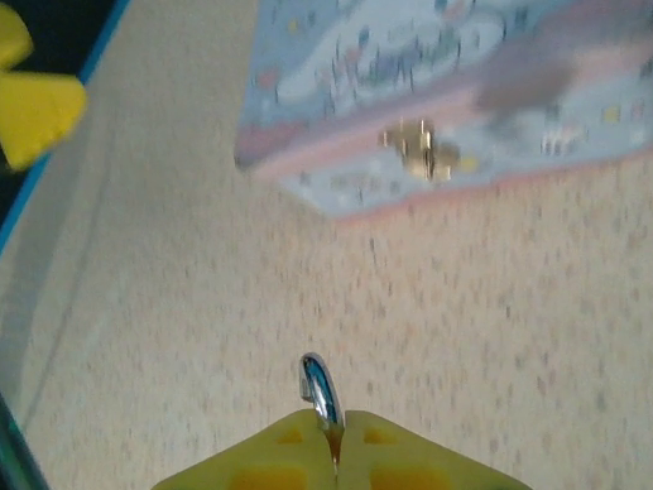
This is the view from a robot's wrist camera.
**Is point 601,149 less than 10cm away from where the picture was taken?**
No

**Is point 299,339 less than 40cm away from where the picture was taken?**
Yes

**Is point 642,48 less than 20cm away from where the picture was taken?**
Yes

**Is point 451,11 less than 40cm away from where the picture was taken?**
Yes

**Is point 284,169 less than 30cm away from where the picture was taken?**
Yes

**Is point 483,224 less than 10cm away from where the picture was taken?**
No

